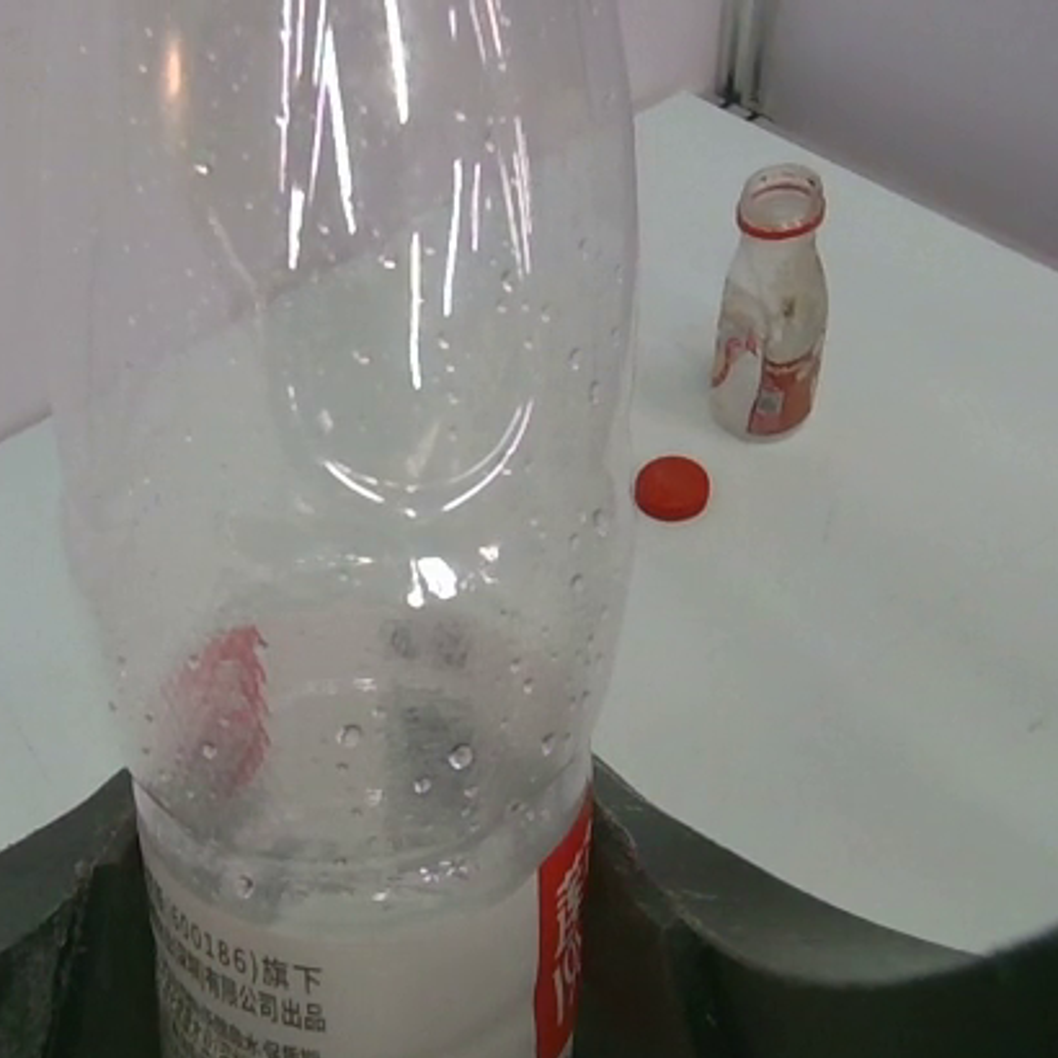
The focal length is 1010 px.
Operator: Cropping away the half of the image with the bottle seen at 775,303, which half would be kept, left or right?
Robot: left
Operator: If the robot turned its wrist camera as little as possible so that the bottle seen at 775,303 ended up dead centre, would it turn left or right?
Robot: right
